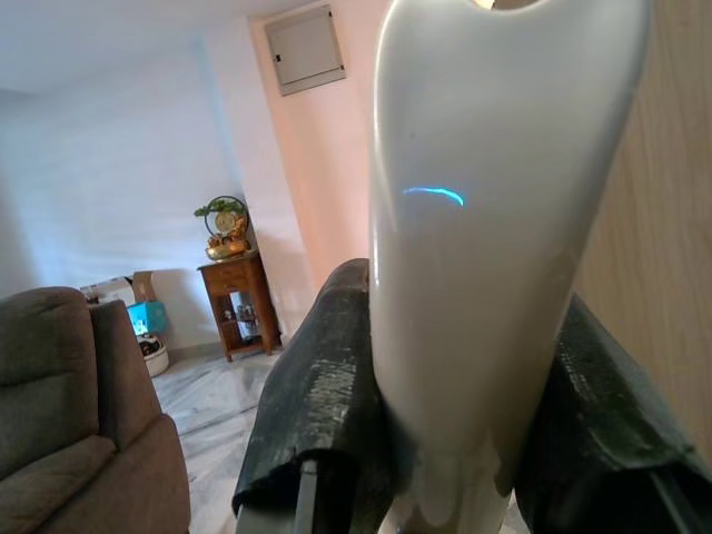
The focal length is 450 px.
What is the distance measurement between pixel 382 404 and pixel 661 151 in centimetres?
103.9

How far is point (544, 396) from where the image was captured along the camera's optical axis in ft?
0.21

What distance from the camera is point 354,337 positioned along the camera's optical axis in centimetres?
6.4

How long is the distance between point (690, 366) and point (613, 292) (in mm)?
236

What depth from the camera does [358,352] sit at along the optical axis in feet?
0.20

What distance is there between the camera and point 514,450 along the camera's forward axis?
0.211 ft

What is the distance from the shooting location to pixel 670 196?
895mm

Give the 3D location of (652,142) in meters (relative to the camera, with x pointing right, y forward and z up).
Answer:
(0.579, 0.878, 0.234)

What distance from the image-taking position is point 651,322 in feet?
3.16

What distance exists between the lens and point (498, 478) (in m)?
0.07

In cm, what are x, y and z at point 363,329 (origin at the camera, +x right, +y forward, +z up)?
(0.1, 6.4, -1.0)

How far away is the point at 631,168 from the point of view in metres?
0.90

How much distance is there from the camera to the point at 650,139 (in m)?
0.88

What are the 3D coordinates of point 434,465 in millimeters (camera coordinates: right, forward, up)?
(11, 62, -28)

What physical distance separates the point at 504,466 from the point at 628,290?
105.1 centimetres
